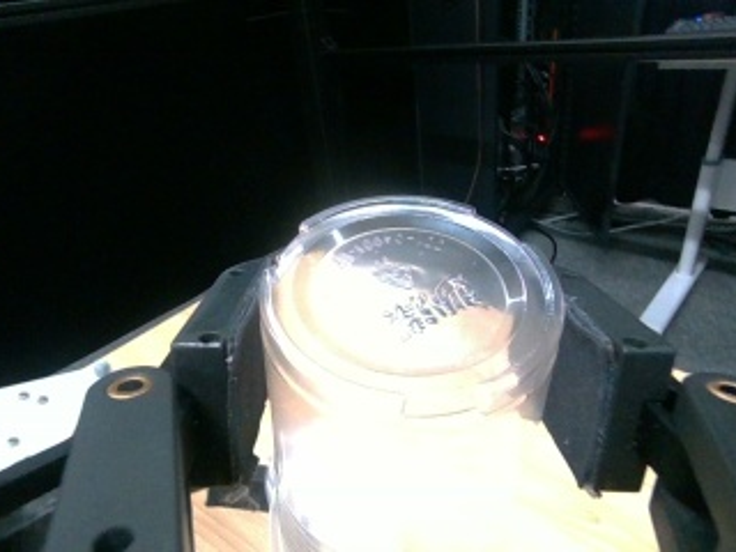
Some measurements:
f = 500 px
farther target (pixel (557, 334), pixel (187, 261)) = pixel (187, 261)
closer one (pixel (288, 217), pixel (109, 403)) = pixel (109, 403)
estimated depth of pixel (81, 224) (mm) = 1038
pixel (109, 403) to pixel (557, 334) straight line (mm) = 68
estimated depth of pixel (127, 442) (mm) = 58
